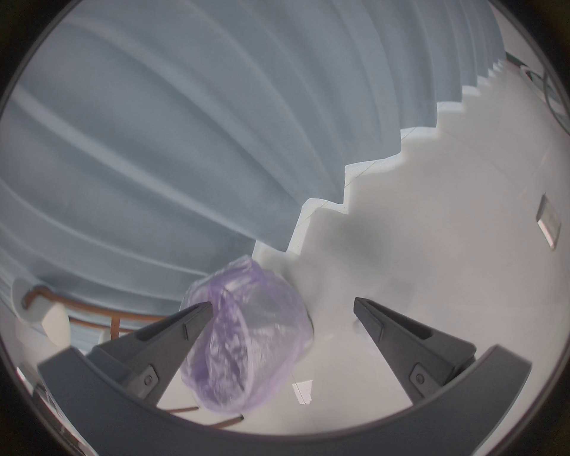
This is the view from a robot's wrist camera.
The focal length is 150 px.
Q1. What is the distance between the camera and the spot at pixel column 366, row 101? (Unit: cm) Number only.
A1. 22.7

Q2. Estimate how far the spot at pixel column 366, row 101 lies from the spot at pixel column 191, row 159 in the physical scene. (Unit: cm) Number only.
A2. 34.5

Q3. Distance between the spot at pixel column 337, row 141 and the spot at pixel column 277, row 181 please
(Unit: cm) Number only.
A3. 17.4

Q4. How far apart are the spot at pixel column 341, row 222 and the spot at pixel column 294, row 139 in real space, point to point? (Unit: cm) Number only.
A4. 25.8

